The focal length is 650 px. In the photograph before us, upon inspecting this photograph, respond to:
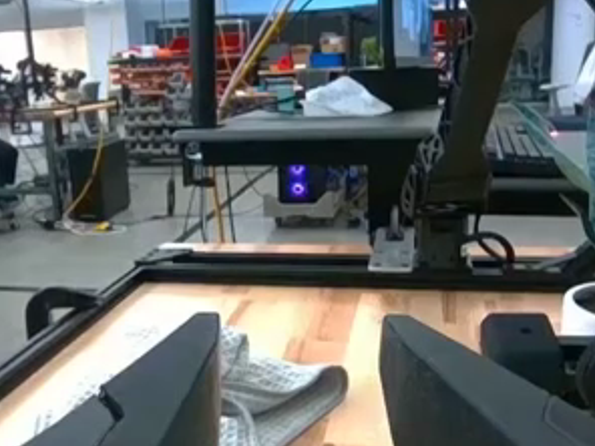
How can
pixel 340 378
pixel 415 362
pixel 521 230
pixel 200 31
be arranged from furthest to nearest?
1. pixel 200 31
2. pixel 521 230
3. pixel 340 378
4. pixel 415 362

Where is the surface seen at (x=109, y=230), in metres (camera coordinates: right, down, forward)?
(-1.079, 0.041, 3.658)

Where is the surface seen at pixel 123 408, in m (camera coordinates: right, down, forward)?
(-0.019, 0.020, 0.070)

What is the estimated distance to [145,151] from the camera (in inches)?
161.35

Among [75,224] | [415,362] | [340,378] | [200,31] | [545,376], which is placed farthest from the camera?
[75,224]

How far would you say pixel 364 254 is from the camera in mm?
812

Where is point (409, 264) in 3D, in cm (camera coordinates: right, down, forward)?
(12.6, 4.7, 76.1)

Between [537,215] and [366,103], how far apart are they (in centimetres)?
40.6

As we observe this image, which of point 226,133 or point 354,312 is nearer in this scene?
point 354,312

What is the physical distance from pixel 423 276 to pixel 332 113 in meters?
0.585

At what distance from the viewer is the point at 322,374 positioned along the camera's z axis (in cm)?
50.7

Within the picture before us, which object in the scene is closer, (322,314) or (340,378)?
(340,378)

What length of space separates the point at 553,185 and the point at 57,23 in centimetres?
474.5

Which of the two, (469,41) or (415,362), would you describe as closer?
(415,362)

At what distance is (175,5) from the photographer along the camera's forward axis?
192.35 inches

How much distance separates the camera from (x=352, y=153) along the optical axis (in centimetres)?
101.8

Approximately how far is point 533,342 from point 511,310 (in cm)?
30.6

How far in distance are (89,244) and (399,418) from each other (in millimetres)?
3520

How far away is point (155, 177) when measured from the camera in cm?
439.7

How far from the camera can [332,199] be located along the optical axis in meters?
3.362

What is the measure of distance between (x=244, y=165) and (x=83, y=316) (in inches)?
20.05

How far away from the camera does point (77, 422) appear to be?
0.066 m

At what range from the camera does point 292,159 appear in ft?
3.504
